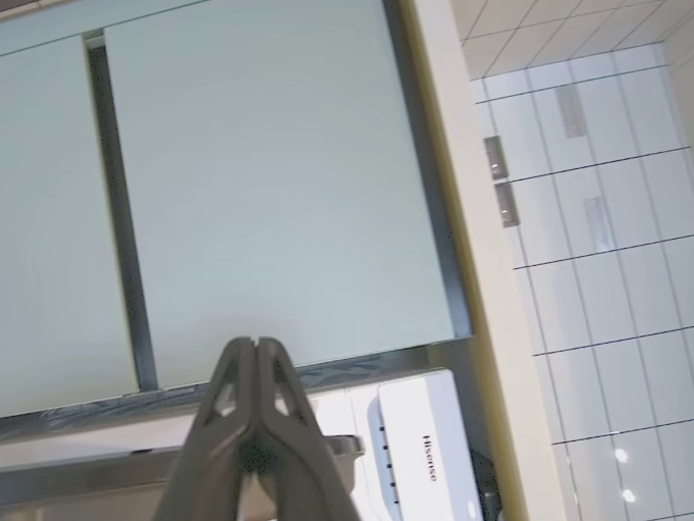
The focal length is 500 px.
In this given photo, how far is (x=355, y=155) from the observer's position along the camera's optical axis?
0.631m

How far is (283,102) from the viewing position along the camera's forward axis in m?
0.641

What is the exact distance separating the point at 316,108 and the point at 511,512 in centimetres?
52.3

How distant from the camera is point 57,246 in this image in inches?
23.09

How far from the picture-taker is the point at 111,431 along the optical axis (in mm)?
561

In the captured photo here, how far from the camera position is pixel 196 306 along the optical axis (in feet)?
1.936

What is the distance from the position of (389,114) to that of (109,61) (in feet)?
1.238

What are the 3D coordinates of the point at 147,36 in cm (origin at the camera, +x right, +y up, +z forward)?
(-26.6, 30.3, 64.2)

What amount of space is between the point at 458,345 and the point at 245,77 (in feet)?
1.409

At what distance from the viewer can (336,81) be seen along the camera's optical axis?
645 millimetres

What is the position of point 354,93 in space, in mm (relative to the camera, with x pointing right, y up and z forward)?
(7, 209, 643)

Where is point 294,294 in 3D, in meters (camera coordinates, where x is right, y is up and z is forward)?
(-0.064, -0.041, 0.598)

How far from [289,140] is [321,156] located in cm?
4.6

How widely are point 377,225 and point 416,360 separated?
0.167m

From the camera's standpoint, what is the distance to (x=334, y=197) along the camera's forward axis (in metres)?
0.623

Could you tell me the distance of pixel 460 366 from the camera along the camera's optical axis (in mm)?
604

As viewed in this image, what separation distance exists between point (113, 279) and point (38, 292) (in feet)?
0.335

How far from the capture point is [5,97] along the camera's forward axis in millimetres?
610
